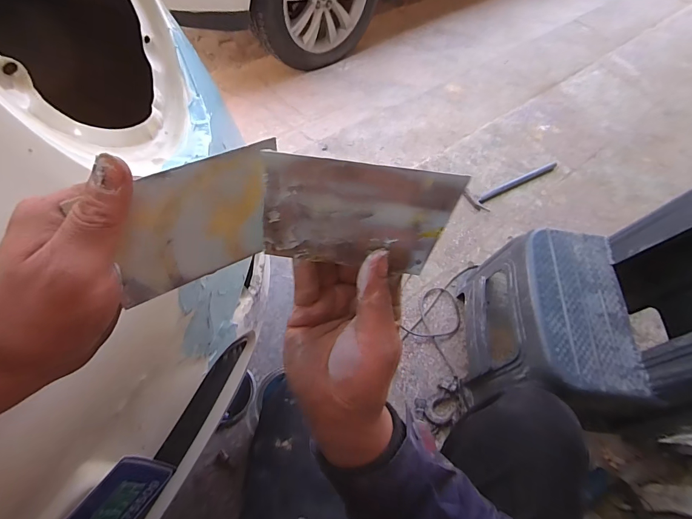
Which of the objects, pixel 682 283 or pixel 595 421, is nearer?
pixel 595 421

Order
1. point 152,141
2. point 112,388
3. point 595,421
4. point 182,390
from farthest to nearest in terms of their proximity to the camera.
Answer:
point 595,421
point 182,390
point 152,141
point 112,388

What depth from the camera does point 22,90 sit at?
12.41 inches

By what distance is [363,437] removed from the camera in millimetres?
283

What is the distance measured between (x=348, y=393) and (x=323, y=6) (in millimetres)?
1915

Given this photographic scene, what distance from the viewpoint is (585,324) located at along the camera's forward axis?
784mm

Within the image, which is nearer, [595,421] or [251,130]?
[595,421]

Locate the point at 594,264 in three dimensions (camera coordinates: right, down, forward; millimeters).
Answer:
(587, 12, 861)

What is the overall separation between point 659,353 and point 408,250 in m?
0.756

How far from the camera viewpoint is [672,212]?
744mm

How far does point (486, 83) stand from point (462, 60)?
201 mm

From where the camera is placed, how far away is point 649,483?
3.048 ft

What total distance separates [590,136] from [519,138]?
374 mm

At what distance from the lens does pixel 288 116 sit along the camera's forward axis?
1.575m

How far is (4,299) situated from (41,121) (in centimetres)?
21.4

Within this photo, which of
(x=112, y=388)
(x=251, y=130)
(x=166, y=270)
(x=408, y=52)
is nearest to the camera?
(x=166, y=270)

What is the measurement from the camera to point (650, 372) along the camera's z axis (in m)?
0.727

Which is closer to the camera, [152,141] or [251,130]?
[152,141]

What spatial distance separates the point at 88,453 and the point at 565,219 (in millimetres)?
1541

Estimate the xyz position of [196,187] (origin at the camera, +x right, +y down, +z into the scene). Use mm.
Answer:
(-99, -47, 240)

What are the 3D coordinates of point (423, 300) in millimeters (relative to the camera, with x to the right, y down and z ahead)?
(240, 127, 1131)

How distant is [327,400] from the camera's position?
26.7 centimetres

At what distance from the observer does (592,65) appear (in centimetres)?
193.1
